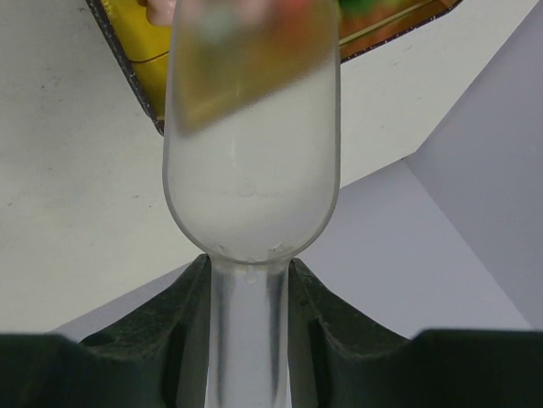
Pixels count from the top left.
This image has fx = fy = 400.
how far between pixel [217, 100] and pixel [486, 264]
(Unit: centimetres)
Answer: 59.6
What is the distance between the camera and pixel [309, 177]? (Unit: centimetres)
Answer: 13.1
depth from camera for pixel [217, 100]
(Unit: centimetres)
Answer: 12.8
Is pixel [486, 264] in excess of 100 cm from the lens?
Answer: nope
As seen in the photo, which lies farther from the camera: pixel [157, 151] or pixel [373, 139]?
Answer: pixel [373, 139]
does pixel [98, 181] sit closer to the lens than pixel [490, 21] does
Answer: yep
